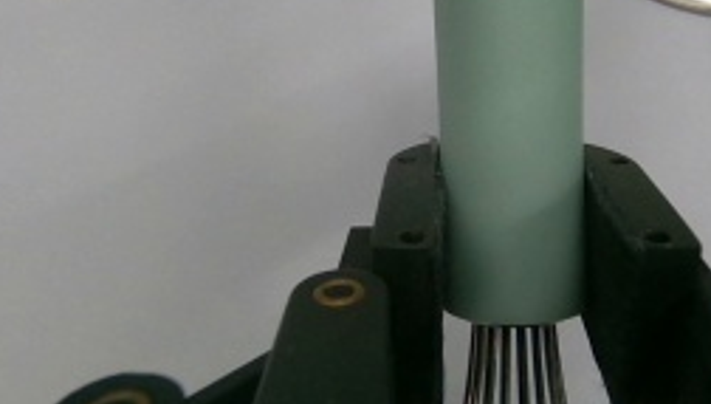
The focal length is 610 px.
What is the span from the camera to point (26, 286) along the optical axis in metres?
0.175

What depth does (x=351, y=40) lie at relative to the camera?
19.4cm

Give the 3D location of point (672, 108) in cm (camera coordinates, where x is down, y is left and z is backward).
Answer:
(-3.0, -10.3, -18.5)

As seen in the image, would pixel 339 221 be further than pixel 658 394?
Yes

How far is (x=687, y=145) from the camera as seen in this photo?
18.2 centimetres

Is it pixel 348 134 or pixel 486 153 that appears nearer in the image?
pixel 486 153

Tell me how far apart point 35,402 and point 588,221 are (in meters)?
0.145

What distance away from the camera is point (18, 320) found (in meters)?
0.172

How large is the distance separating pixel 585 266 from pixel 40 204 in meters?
0.151

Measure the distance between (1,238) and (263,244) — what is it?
0.069 m

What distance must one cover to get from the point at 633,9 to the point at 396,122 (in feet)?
0.306

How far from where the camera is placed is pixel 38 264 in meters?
0.176

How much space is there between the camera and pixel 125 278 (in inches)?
6.88

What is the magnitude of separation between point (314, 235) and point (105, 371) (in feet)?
0.203

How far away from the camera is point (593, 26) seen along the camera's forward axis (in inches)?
7.66

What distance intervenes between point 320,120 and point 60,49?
0.080 metres

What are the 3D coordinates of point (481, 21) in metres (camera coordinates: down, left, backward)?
(-0.024, -0.017, -0.078)

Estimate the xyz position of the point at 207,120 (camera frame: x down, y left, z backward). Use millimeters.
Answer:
(-24, 43, -187)

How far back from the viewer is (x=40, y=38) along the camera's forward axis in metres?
0.195

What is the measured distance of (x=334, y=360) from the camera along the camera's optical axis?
6.3 centimetres
